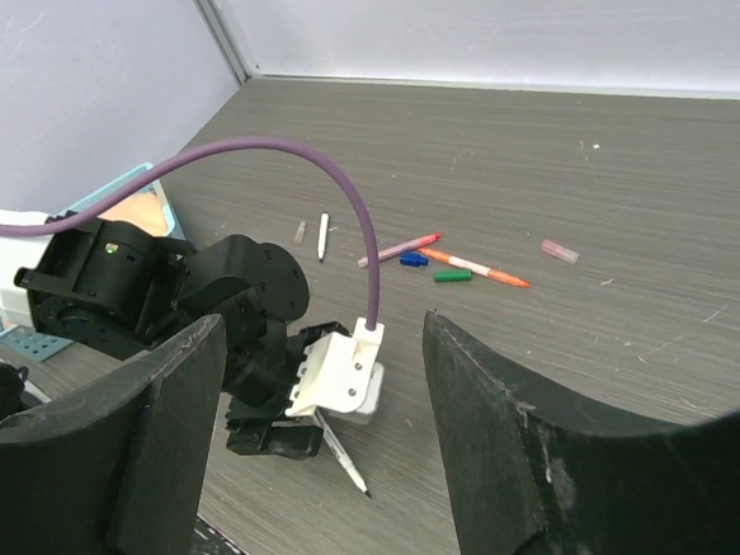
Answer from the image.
In the image, the sideways direction away from the white pen at <335, 445> for the gripper is left.
The side of the image the white pen at <335, 445> must move toward to reach the orange pen at <484, 271> is the right.
Vertical direction of the orange pen at <484, 271> from the white pen at <335, 445> in the frame: up
